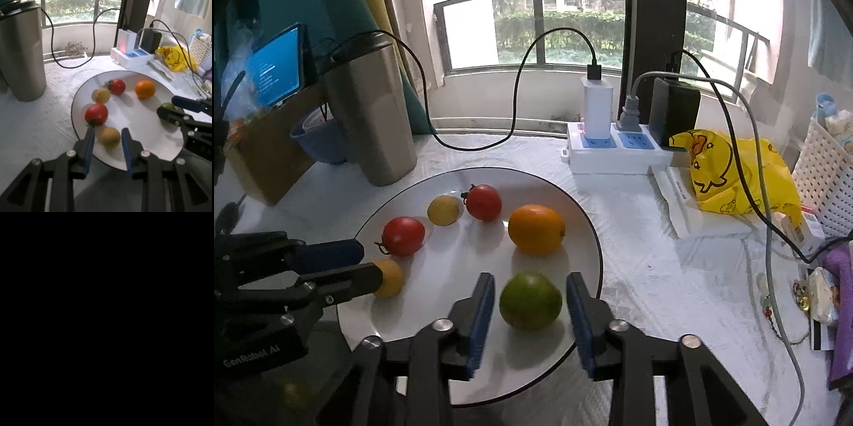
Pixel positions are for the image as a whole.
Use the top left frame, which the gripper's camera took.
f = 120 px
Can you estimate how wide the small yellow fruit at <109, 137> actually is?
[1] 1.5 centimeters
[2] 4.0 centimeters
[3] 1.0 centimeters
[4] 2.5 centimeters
[4] 2.5 centimeters

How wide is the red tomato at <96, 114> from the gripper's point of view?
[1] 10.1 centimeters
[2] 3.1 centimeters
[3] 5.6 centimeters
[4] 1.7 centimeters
[2] 3.1 centimeters

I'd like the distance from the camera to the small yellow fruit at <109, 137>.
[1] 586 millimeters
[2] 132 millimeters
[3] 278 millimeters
[2] 132 millimeters

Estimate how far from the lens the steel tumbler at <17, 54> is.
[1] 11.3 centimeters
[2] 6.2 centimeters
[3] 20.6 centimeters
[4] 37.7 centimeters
[1] 11.3 centimeters

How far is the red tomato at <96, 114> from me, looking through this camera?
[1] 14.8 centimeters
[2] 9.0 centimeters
[1] 14.8 centimeters

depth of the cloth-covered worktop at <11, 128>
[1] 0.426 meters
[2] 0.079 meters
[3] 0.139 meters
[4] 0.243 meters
[3] 0.139 meters

